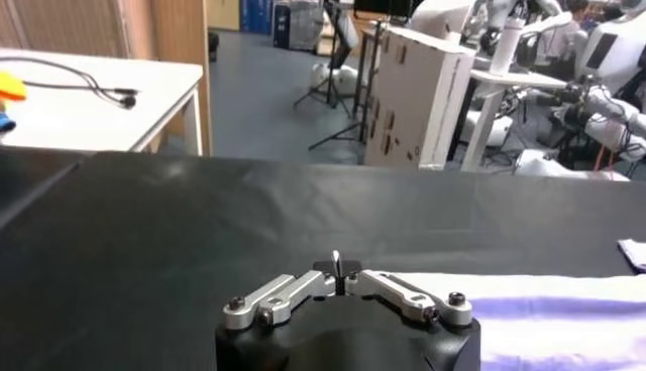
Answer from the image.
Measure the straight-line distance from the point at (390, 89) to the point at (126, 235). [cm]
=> 146.3 cm.
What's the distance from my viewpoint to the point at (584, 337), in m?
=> 0.261 m.
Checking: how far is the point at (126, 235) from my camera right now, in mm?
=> 319 mm.
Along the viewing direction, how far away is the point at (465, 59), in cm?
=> 110.5 cm.
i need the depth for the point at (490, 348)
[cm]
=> 24.5 cm.
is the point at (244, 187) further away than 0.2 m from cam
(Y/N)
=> Y.
